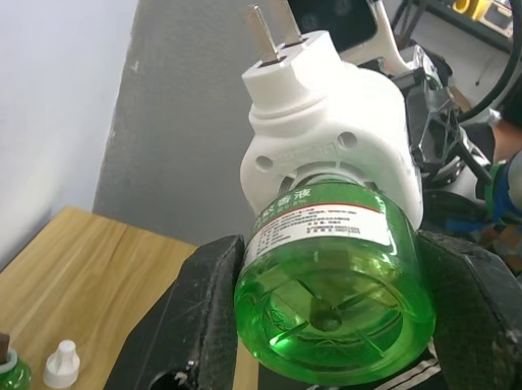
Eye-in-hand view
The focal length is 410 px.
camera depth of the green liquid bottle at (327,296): 8.5 centimeters
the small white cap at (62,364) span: 4.5 centimeters
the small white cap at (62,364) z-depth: 34.0 centimeters
